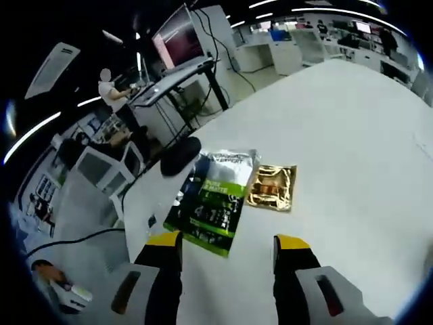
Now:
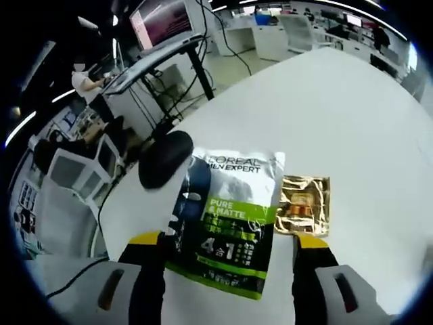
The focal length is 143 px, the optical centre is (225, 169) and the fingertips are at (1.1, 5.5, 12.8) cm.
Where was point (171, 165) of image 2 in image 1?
[184, 160]
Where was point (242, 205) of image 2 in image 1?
[226, 184]
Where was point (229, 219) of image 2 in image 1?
[216, 193]
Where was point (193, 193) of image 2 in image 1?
[196, 178]
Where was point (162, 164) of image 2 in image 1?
[178, 159]
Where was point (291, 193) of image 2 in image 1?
[263, 177]
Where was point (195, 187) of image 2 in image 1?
[198, 173]
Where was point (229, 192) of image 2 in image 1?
[219, 176]
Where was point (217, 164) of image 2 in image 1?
[215, 158]
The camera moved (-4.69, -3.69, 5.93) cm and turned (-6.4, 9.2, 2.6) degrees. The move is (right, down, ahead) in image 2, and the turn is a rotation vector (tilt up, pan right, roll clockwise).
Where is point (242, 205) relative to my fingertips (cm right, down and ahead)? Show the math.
Match in image 1: (226, 184)
Lens distortion: small
With the camera's turn undone = (226, 184) rotated by (6.4, -9.2, -2.6) degrees = (203, 168)
Parallax in x = 203 - 242 = -39 px
Pixels from centre = 203 - 225 = -22 px
Depth = (focal length * move right - pixels from centre * move ahead) / parallax = (143 * (-4.69) - (-22) * 5.93) / (-39) = (-670.67 - (-130.46)) / (-39) = -540.21 / (-39) = 13.9 cm
Right of the camera = (x - centre x) * depth / focal length = (242 - 225) * 13.9 / 143 = 1.7 cm
Down from the camera = (y - centre y) * depth / focal length = (205 - 169) * 13.9 / 143 = 3.5 cm
Offset = (right, down, depth) - fingertips = (1.7, 3.5, 13.9) - (1.1, 5.5, 12.8) = (0.6, -2.0, 1.1) cm
Would the fingertips close on that exact spot? no
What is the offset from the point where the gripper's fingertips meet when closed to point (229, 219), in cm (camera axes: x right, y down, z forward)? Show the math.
Match in image 1: (216, 193)
Lens distortion: small
With the camera's turn undone = (216, 193) rotated by (6.4, -9.2, -2.6) degrees = (194, 178)
Parallax in y = 178 - 219 = -41 px
Pixels from centre = 178 - 169 = 9 px
Depth = (focal length * move down - pixels from centre * move ahead) / parallax = (143 * (-3.69) - 9 * 5.93) / (-41) = (-527.67 - 53.37) / (-41) = -581.04 / (-41) = 14.2 cm
Right of the camera = (x - centre x) * depth / focal length = (229 - 225) * 14.2 / 143 = 0.4 cm
Down from the camera = (y - centre y) * depth / focal length = (219 - 169) * 14.2 / 143 = 5.0 cm
Offset = (right, down, depth) - fingertips = (0.4, 5.0, 14.2) - (1.1, 5.5, 12.8) = (-0.7, -0.5, 1.4) cm
Would the fingertips close on that exact spot? maybe
